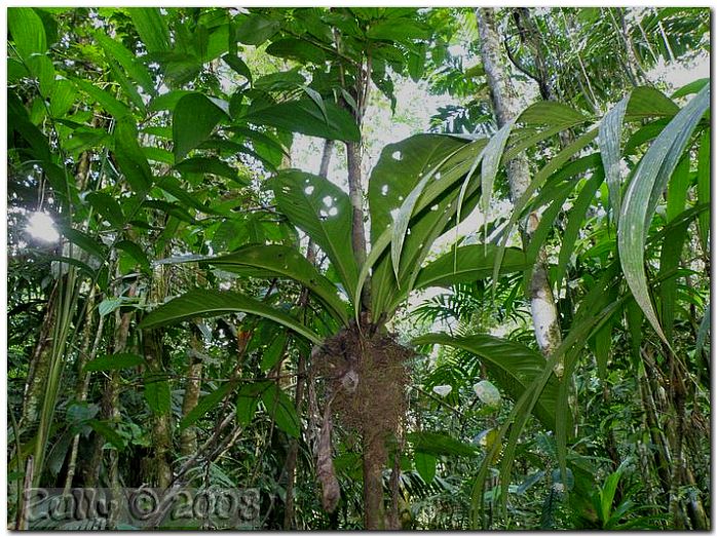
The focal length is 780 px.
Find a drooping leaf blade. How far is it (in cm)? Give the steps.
Pixel: (648, 197)
Edges: (636, 300), (706, 86)
Apparent size = sqrt((706 - 636)**2 + (300 - 86)**2) = 225 px
Actual size ~ 48.0 cm
Distance from the camera = focal length * actual size / apparent size = 780 * 48.0 / 225 = 166.4 cm
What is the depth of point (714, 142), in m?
2.398
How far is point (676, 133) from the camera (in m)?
1.705
